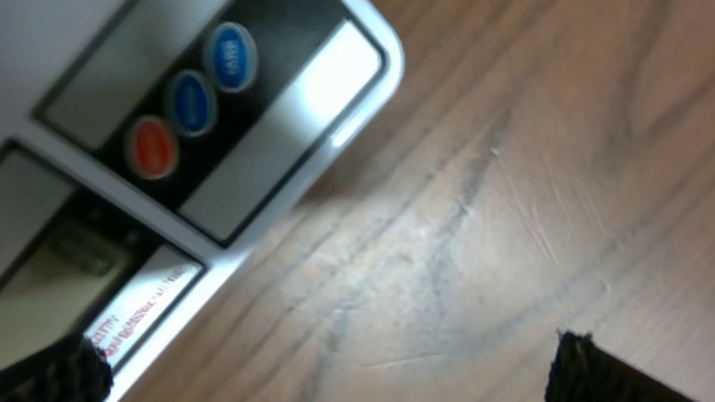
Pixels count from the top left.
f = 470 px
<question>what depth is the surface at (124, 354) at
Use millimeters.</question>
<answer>125 mm</answer>
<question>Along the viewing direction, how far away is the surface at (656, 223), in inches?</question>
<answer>7.3 in</answer>
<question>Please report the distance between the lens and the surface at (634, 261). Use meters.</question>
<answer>0.187 m</answer>
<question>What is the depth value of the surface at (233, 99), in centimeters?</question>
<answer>11.3 cm</answer>
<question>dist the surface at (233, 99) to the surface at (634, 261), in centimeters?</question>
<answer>16.3 cm</answer>
